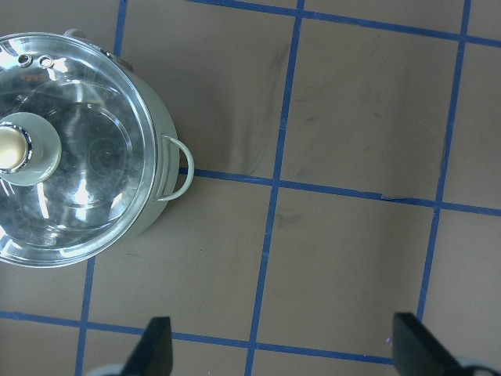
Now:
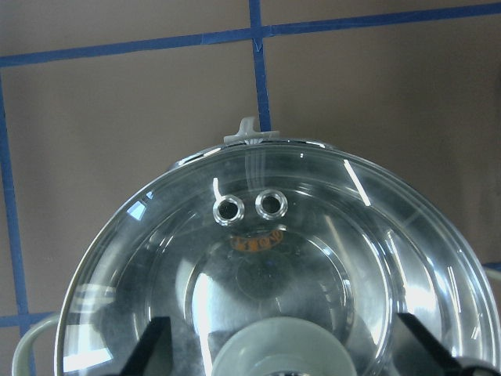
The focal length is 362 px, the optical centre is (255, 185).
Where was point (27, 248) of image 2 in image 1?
out of view
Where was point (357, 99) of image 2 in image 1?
[180, 47]
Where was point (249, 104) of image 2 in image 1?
[110, 32]
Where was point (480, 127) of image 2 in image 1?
[254, 86]
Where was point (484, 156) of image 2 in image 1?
[252, 105]
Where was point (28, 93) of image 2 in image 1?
out of view
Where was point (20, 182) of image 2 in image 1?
out of view
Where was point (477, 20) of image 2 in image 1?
[271, 17]
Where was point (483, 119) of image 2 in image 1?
[258, 81]
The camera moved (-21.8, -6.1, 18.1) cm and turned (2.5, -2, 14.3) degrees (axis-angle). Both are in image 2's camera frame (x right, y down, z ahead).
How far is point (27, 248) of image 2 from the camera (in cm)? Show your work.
In image 1: out of view, so can't triangulate
Depth by eye ≈ 32.8 cm
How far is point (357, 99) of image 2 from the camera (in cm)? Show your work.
In image 1: (180, 47)
Lens distortion: small
With the camera's turn undone = (180, 47) rotated by (-2.5, 2, -14.3) degrees = (165, 86)
Disparity in x = 165 − 357 = -192 px
Pixels from centre = 165 − 255 = -90 px
Depth = (focal length × move right − pixels from centre × move ahead) / disparity = (362 × (-21.8) − (-90) × 18.1) / (-192) = (-7891.6 − (-1629)) / (-192) = -6262.6 / (-192) = 32.6 cm
